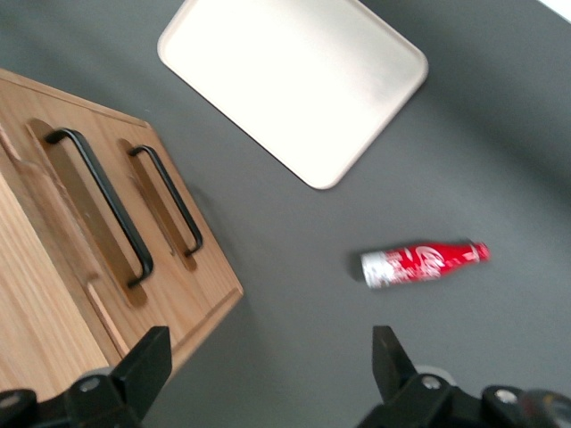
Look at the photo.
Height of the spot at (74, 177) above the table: 26.4cm
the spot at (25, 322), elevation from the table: 33.2cm
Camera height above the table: 57.1cm
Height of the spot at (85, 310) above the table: 32.5cm
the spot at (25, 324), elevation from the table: 33.2cm
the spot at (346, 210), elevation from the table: 0.0cm
